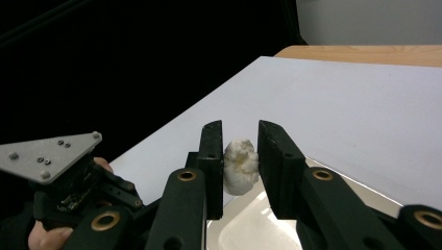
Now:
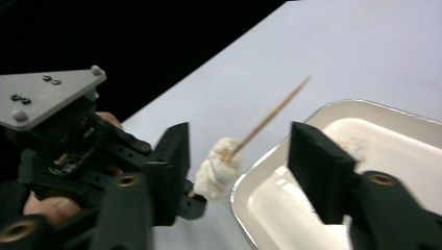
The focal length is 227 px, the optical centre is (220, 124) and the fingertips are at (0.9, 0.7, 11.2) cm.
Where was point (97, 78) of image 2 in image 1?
[96, 140]
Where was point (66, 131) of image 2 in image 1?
[72, 180]
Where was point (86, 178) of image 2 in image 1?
[84, 212]
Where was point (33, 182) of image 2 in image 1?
[46, 217]
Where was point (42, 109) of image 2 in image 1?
[59, 168]
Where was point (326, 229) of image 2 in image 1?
out of view
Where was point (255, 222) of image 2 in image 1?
out of view
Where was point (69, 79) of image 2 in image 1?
[76, 142]
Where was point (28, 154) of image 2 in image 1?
[40, 195]
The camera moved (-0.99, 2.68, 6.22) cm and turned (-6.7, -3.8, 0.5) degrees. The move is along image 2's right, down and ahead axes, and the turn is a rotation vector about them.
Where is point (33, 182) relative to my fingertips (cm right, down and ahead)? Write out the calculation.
Match in image 1: (46, 217)
Lens distortion: small
With the camera's turn undone = (46, 217) rotated by (6.7, 3.8, -0.5) degrees = (75, 185)
Shift in x = 75 − 33 = 42 px
Pixels from centre = 75 − 220 = -145 px
Depth = (focal length × move right − pixels from centre × move ahead) / shift = (227 × (-0.99) − (-145) × 6.22) / 42 = (-224.73 − (-901.9)) / 42 = 677.17 / 42 = 16.1 cm
Right of the camera ≈ -13.4 cm
Down from the camera ≈ 4.2 cm
Offset = (right, down, depth) − fingertips = (-13.4, 4.2, 16.1) − (0.9, 0.7, 11.2) = (-14.3, 3.5, 4.9) cm
Between the fingers? no
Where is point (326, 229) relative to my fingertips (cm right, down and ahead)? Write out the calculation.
Match in image 1: out of view, so can't triangulate
Estimated depth ≈ 15.6 cm
Right of the camera = (x − centre x) × depth / focal length = (326 − 220) × 15.6 / 227 = 7.3 cm
Down from the camera = (y − centre y) × depth / focal length = (229 − 124) × 15.6 / 227 = 7.2 cm
Offset = (right, down, depth) − fingertips = (7.3, 7.2, 15.6) − (0.9, 0.7, 11.2) = (6.4, 6.5, 4.4) cm
Between the fingers? no
